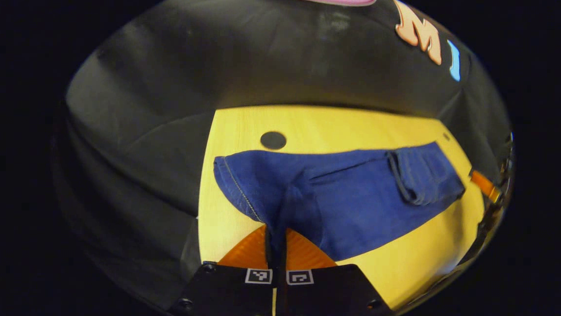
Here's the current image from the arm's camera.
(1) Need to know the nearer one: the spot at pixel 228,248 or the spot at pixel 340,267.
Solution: the spot at pixel 340,267
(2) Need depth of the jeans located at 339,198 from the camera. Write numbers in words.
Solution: one hundred seventy-three millimetres
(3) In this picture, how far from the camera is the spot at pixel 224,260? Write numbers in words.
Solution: seventy millimetres
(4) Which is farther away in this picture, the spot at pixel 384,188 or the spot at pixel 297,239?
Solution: the spot at pixel 384,188
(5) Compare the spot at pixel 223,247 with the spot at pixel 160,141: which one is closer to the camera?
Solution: the spot at pixel 223,247
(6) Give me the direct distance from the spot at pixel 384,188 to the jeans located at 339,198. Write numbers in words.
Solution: eighty millimetres
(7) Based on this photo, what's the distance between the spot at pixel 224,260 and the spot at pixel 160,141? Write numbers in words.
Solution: three hundred eighty-six millimetres
